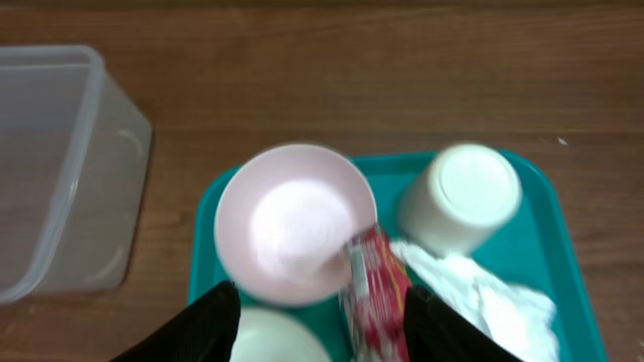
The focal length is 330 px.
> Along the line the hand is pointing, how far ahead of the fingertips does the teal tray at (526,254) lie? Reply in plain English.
The teal tray lies ahead of the gripper tips, along the gripper axis, by 14.1 centimeters.
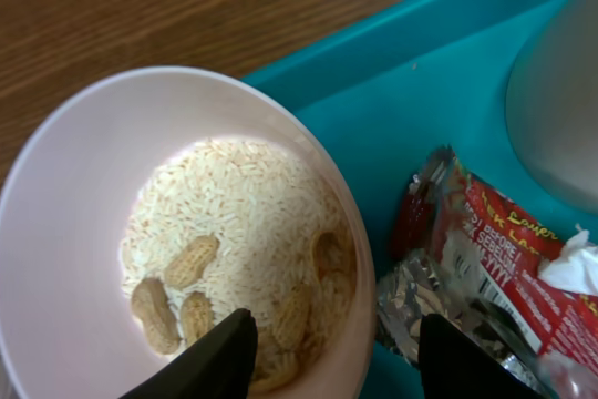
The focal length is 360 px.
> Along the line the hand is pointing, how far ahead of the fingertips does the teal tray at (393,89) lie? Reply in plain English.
The teal tray lies ahead of the gripper tips, along the gripper axis, by 6.4 centimeters.
